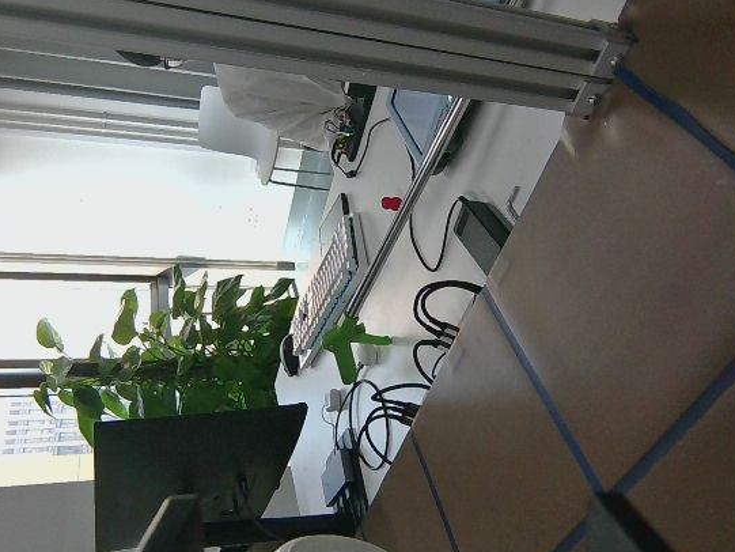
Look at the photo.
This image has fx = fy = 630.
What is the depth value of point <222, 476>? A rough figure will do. Roughly 106 cm.
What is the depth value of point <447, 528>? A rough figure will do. Roughly 70 cm.
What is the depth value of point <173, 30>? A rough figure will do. Roughly 37 cm.
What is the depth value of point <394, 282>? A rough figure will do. Roughly 103 cm.
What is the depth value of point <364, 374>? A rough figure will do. Roughly 114 cm.
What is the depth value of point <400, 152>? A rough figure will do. Roughly 101 cm.
